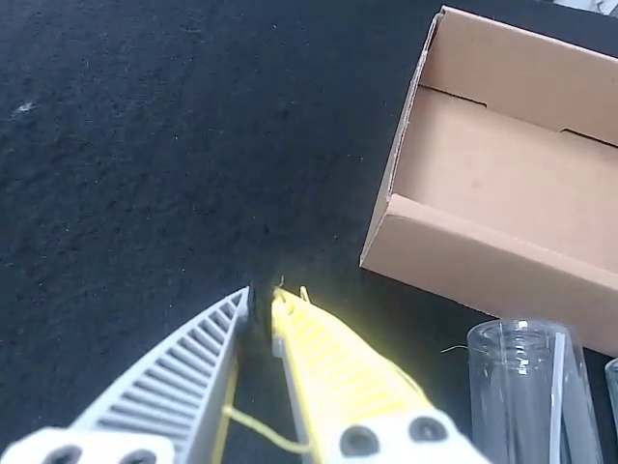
* **depth reading for the box at (503, 185) (cm):** 25.4
* **sensor-to-point (221, 416) distance (cm):** 10.1
* **the box at (503, 185) to point (292, 172) straight line (cm):** 12.2
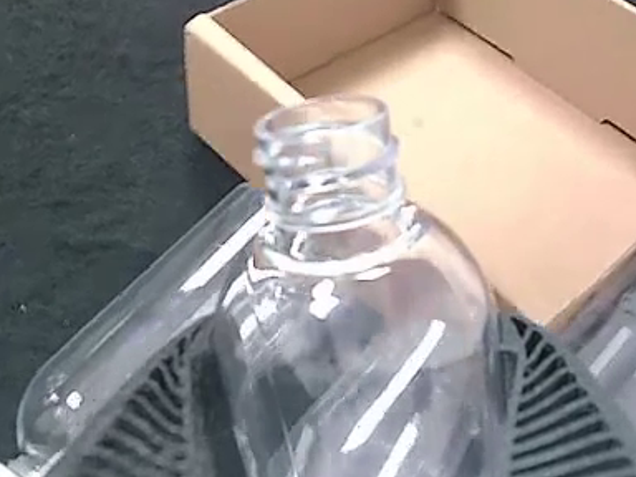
* **depth reading for point (163, 78) (cm):** 29.8
* **sensor-to-point (70, 133) distance (cm):** 27.6
* **point (348, 62) to point (259, 346) straight line (cm):** 23.9
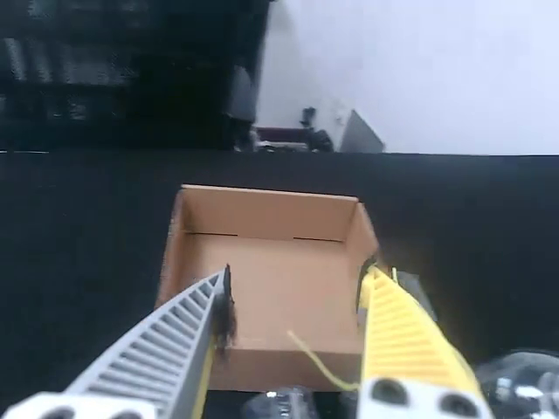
* **depth reading for the box at (272, 217) (cm):** 35.9
* **sensor-to-point (131, 158) distance (cm):** 44.6
* **the box at (272, 217) to point (442, 262) straight line (cm):** 17.5
